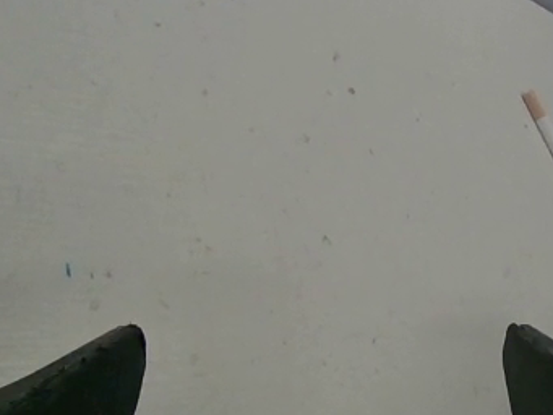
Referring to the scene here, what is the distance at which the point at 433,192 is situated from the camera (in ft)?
1.567

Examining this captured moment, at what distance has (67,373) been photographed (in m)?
0.113

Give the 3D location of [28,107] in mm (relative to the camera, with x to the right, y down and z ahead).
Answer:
(-113, -46, 308)

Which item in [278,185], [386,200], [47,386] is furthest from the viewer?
[386,200]

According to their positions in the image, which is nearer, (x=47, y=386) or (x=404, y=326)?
(x=47, y=386)

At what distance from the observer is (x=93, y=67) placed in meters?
0.336

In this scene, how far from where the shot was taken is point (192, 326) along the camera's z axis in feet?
1.043

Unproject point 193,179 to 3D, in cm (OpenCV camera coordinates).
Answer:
(-4.3, -1.5, 34.9)

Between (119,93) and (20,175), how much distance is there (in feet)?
0.234

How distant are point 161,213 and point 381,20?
280 millimetres

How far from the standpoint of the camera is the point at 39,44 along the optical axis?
1.059 feet

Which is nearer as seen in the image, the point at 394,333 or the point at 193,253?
the point at 193,253

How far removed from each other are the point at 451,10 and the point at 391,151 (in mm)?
211

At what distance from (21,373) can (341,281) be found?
0.188 meters

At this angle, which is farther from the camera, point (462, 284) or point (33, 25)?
point (462, 284)

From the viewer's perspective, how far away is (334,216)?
1.324 feet

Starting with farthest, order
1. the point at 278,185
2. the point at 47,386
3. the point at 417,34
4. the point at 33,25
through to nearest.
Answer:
the point at 417,34 > the point at 278,185 > the point at 33,25 > the point at 47,386

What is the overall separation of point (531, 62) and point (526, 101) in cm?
6.8

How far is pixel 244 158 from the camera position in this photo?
37.6 cm

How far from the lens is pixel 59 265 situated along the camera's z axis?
0.955 feet

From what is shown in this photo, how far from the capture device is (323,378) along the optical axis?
0.354m

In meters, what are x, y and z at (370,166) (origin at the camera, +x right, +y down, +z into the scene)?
(0.067, -0.029, 0.443)

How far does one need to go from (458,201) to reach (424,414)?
17.7 cm
